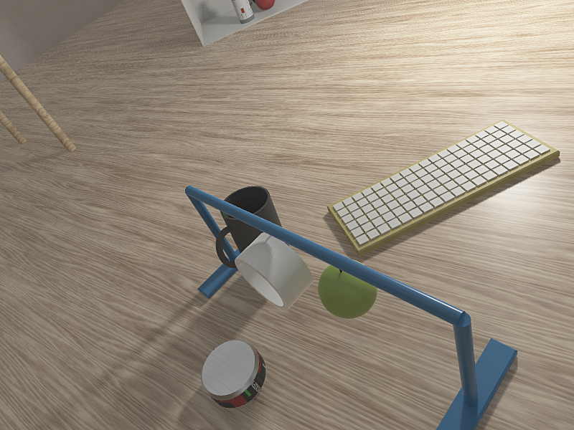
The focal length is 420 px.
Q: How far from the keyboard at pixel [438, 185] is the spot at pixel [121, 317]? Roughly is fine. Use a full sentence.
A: The distance from the spot at pixel [121, 317] to the keyboard at pixel [438, 185] is 60 centimeters.
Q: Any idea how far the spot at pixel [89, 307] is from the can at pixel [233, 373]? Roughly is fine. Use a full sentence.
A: The spot at pixel [89, 307] and the can at pixel [233, 373] are 39 centimeters apart.
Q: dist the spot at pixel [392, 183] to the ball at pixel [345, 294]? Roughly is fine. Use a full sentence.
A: The distance of the spot at pixel [392, 183] from the ball at pixel [345, 294] is about 35 centimeters.
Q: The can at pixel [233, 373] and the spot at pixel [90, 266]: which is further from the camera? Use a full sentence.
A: For the can at pixel [233, 373] versus the spot at pixel [90, 266], the deeper object is the spot at pixel [90, 266].
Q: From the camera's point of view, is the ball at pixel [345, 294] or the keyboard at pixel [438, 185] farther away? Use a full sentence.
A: Of the keyboard at pixel [438, 185] and the ball at pixel [345, 294], the one farther from the camera is the keyboard.
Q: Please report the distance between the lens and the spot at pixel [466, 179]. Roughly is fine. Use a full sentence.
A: In camera coordinates, the spot at pixel [466, 179] has a depth of 68 centimeters.
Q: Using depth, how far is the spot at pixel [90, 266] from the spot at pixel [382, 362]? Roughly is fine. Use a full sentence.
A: The distance from the spot at pixel [90, 266] to the spot at pixel [382, 362] is 65 centimeters.
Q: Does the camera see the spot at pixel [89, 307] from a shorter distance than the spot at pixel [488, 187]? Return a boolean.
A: false
